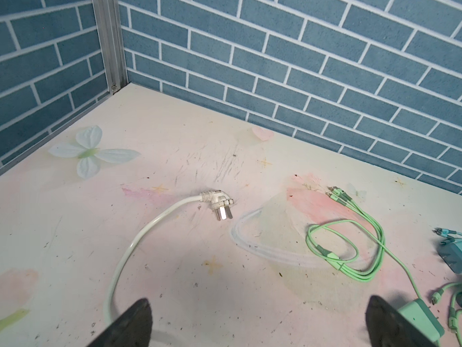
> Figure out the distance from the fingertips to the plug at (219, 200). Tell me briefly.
About 26.2 cm from the plug at (219, 200).
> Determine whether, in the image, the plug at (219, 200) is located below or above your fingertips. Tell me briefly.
In the image, the plug at (219, 200) is above the fingertips.
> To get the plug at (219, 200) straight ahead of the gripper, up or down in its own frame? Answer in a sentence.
You'd move down.
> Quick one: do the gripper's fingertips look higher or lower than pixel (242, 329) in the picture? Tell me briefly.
In the picture, the gripper's fingertips appear higher than pixel (242, 329).
